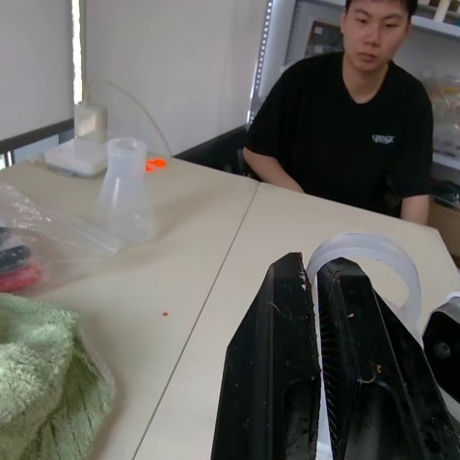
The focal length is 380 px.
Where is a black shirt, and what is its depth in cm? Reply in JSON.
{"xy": [365, 132], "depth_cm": 99.9}
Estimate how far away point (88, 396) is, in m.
0.305
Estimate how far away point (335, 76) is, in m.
0.977
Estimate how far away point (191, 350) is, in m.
0.390
